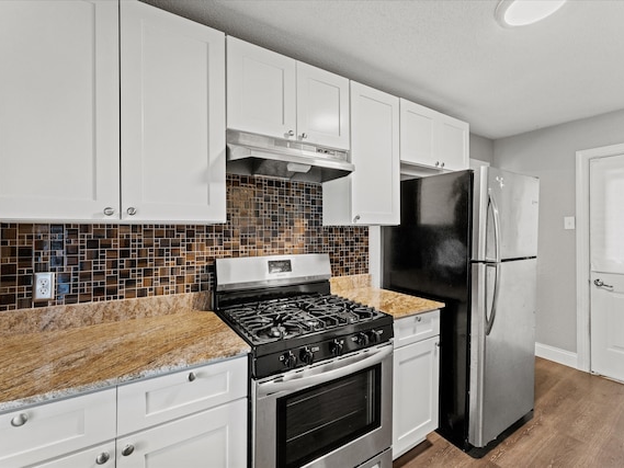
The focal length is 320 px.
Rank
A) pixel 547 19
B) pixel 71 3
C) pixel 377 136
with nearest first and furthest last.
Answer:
1. pixel 71 3
2. pixel 547 19
3. pixel 377 136

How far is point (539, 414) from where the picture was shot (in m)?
2.43

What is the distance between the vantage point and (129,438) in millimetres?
1125

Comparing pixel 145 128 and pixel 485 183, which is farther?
pixel 485 183

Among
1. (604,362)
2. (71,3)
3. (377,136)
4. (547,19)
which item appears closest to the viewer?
(71,3)

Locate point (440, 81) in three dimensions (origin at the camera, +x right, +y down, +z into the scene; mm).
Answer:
(933, -1106, 2319)

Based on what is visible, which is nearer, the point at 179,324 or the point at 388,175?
the point at 179,324

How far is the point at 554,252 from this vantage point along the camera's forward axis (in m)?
3.32

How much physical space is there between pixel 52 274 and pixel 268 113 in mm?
1290

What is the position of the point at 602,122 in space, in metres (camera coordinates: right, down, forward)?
(2.75, -1.06, 2.98)

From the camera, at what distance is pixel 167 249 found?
181 centimetres

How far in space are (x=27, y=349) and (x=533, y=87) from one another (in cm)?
338

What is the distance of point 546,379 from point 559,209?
169 centimetres

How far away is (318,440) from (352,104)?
1.87 m

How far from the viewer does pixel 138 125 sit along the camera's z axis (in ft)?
4.61

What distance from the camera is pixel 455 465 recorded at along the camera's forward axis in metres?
1.93

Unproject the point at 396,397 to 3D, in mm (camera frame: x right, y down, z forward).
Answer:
(486, 938, 1841)

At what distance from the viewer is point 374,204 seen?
216 cm

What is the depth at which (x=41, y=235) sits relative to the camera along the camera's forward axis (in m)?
1.52

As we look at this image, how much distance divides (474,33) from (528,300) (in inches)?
70.5

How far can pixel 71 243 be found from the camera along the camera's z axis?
1.58m

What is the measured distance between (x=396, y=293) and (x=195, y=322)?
1.49m

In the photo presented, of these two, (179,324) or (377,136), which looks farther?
(377,136)
